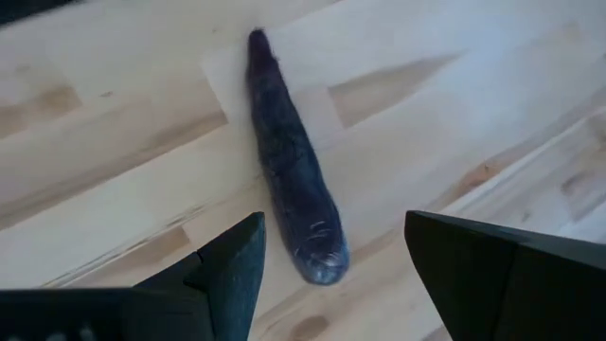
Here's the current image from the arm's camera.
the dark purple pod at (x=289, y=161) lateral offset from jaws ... 0.9 in left
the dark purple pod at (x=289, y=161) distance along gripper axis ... 2.9 in
